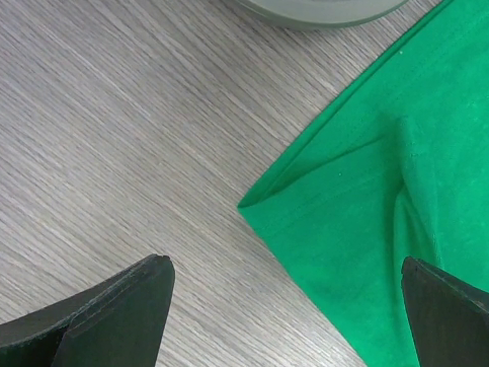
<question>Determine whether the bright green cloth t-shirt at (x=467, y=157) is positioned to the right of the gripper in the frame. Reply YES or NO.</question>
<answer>YES</answer>
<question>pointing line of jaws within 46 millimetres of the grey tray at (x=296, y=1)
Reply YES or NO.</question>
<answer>NO</answer>
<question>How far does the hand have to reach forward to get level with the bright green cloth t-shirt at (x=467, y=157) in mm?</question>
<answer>96</answer>
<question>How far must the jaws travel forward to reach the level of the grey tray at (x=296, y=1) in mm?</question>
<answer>79</answer>
